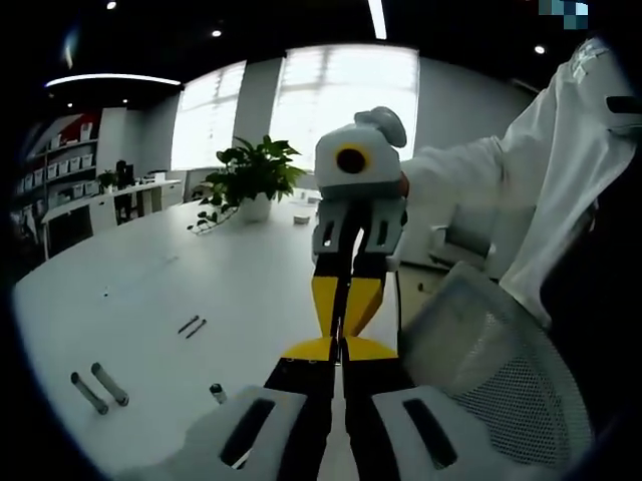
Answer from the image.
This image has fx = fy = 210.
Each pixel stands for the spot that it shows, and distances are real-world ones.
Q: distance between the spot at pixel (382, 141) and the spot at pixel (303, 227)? around 72.1 cm
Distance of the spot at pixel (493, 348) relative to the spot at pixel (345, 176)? around 24.6 cm
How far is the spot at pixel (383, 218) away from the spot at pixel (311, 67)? around 293.0 cm
